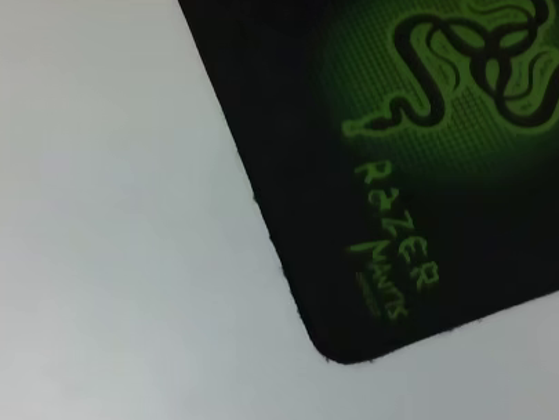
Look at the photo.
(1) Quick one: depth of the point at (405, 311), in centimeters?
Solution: 38.8 cm.
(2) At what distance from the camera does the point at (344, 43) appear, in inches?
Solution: 18.1 in.
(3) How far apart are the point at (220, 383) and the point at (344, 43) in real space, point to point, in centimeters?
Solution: 19.7 cm.
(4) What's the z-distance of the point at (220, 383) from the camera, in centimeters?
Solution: 38.3 cm.
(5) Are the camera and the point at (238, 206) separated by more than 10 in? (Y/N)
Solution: Y.
